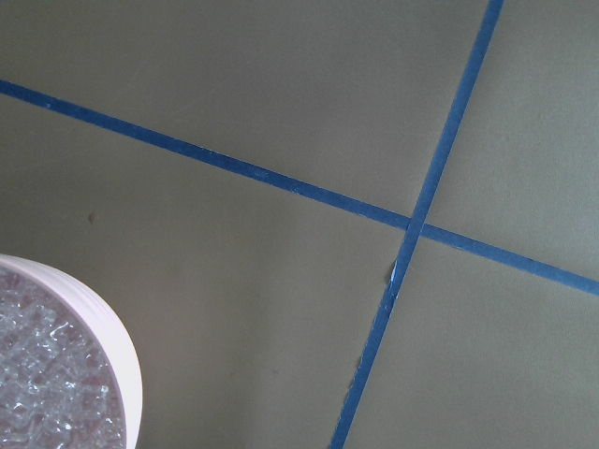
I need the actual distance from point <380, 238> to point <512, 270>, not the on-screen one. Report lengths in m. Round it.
0.10 metres
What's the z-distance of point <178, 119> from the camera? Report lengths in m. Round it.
0.32 metres
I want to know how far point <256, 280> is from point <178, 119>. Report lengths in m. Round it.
0.13 metres
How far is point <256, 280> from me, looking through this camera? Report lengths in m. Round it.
0.33 metres
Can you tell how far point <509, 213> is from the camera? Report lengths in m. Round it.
0.32 metres
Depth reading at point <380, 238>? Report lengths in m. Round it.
0.32 metres
